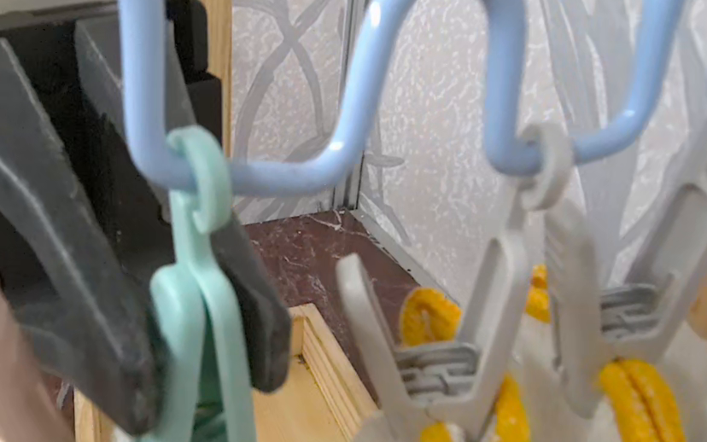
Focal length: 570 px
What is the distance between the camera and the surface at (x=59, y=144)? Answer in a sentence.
That's 90 mm.
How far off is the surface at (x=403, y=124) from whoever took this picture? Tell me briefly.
Looks like 774 mm.
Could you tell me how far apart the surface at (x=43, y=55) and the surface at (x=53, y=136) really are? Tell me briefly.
Estimated: 34 mm.
